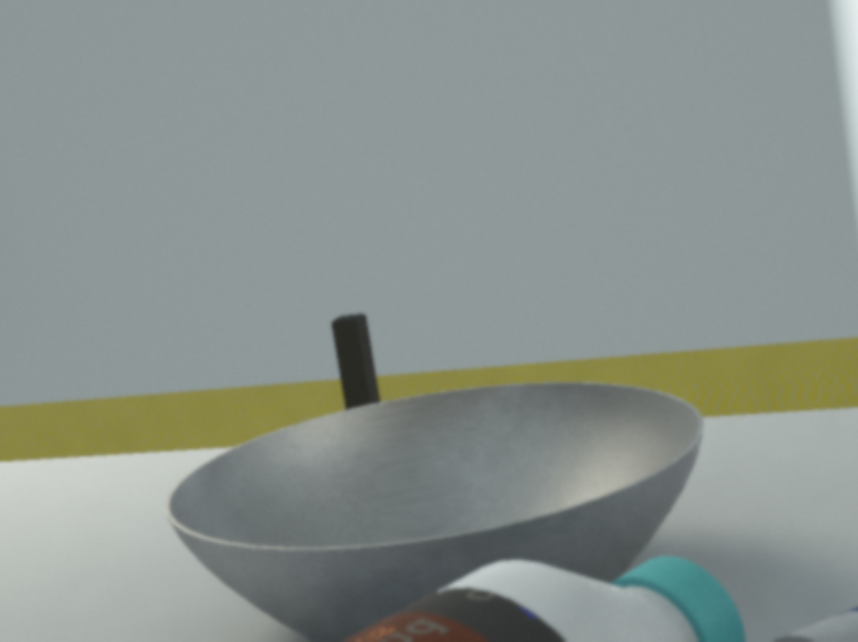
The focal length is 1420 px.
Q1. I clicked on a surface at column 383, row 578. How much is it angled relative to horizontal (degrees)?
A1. around 61°

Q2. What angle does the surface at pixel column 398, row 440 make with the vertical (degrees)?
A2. around 32°

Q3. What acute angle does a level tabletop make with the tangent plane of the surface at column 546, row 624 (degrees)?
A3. around 29°

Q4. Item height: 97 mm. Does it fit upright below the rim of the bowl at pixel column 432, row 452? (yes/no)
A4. no

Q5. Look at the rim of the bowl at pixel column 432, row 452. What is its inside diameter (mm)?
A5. around 153 mm

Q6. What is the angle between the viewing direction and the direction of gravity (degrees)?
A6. around 80°

